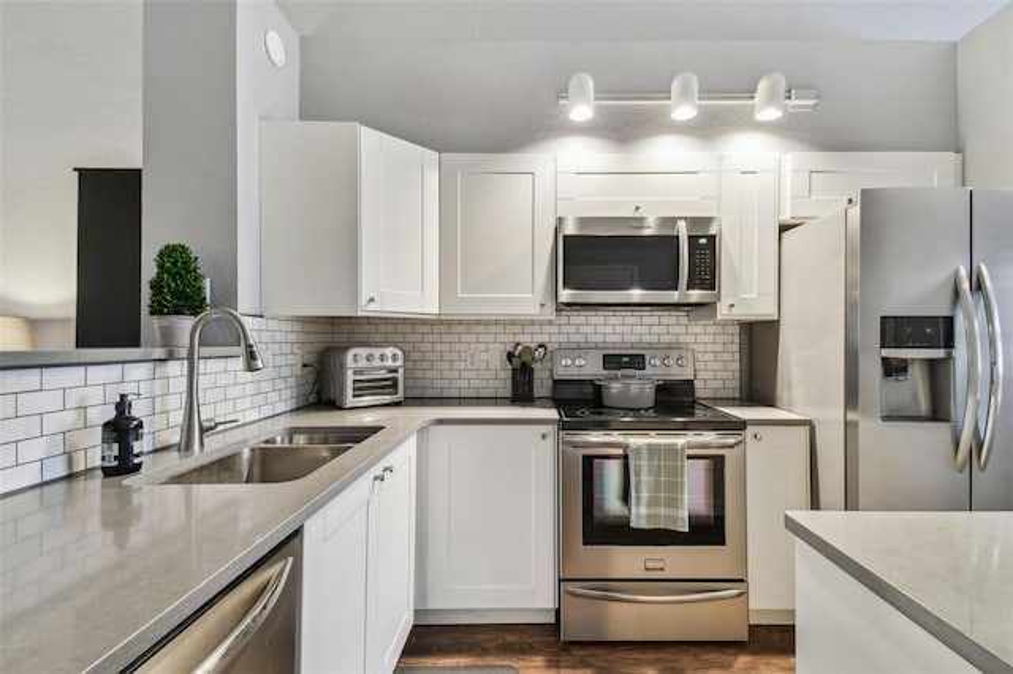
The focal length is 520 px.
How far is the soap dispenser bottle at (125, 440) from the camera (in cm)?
125.4
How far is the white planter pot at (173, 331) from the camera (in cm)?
164.2
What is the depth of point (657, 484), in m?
2.121
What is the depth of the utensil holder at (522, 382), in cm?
272.7
